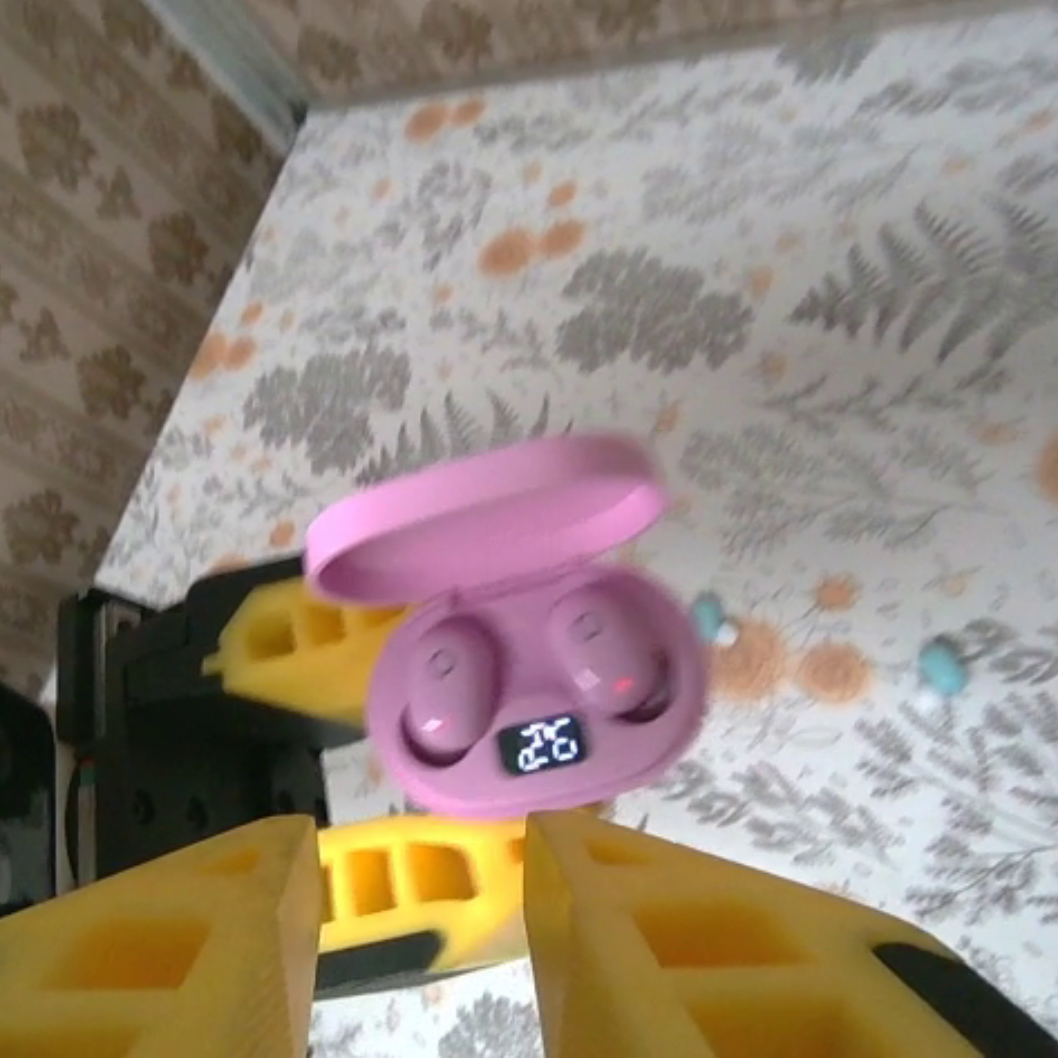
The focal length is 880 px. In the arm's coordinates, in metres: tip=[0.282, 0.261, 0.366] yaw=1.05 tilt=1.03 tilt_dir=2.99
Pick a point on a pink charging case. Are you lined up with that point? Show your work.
Pink charging case: pixel (486, 542)
Spot straight below the gripper: (854, 944)
Offset right in the picture ≈ -0.008 m
Offset up in the picture ≈ 0.056 m
Picture right, in the arm's axes = (cos(yaw), sin(yaw)) = (cos(1.05), sin(1.05)) = (0.498, 0.867)
Picture up, in the arm's axes = (-sin(yaw), cos(yaw)) = (-0.867, 0.498)
Move = offset right × picture right + offset up × picture up = -0.008 × (0.498, 0.867) + 0.056 × (-0.867, 0.498) = (-0.053, 0.021) m
Goal = tip + move = (0.282, 0.261) + (-0.053, 0.021) = (0.229, 0.282) m
Length of the move = √((-0.053)² + 0.021²) = 0.057 m
Lined up (within 0.02 m)? 0.057 ≥ 0.02, so no
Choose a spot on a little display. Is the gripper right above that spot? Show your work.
Little display: pixel (546, 743)
Spot straight below the gripper: (854, 944)
Offset right in the picture ≈ -0.005 m
Offset up in the picture ≈ 0.023 m
Picture right, in the arm's axes = (cos(yaw), sin(yaw)) = (cos(1.05), sin(1.05)) = (0.498, 0.867)
Picture up, in the arm's axes = (-sin(yaw), cos(yaw)) = (-0.867, 0.498)
Move = offset right × picture right + offset up × picture up = -0.005 × (0.498, 0.867) + 0.023 × (-0.867, 0.498) = (-0.022, 0.007) m
Goal = tip + move = (0.282, 0.261) + (-0.022, 0.007) = (0.260, 0.268) m
Length of the move = √((-0.022)² + 0.007²) = 0.023 m
Lined up (within 0.02 m)? 0.023 ≥ 0.02, so no
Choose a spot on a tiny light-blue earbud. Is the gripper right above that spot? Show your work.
Tiny light-blue earbud: pixel (938, 665)
Spot straight below the gripper: (854, 944)
Offset right in the picture ≈ 0.060 m
Offset up in the picture ≈ 0.106 m
Picture right, in the arm's axes = (cos(yaw), sin(yaw)) = (cos(1.05), sin(1.05)) = (0.498, 0.867)
Picture up, in the arm's axes = (-sin(yaw), cos(yaw)) = (-0.867, 0.498)
Move = offset right × picture right + offset up × picture up = 0.060 × (0.498, 0.867) + 0.106 × (-0.867, 0.498) = (-0.062, 0.105) m
Goal = tip + move = (0.282, 0.261) + (-0.062, 0.105) = (0.220, 0.366) m
Length of the move = √((-0.062)² + 0.105²) = 0.122 m
Lined up (within 0.02 m)? 0.122 ≥ 0.02, so no
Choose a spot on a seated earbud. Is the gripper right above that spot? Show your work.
Seated earbud: pixel (452, 678)
Spot straight below the gripper: (854, 944)
Offset right in the picture ≈ -0.017 m
Offset up in the picture ≈ 0.033 m
Picture right, in the arm's axes = (cos(yaw), sin(yaw)) = (cos(1.05), sin(1.05)) = (0.498, 0.867)
Picture up, in the arm's axes = (-sin(yaw), cos(yaw)) = (-0.867, 0.498)
Move = offset right × picture right + offset up × picture up = -0.017 × (0.498, 0.867) + 0.033 × (-0.867, 0.498) = (-0.037, 0.002) m
Goal = tip + move = (0.282, 0.261) + (-0.037, 0.002) = (0.245, 0.263) m
Length of the move = √((-0.037)² + 0.002²) = 0.037 m
Lined up (within 0.02 m)? 0.037 ≥ 0.02, so no
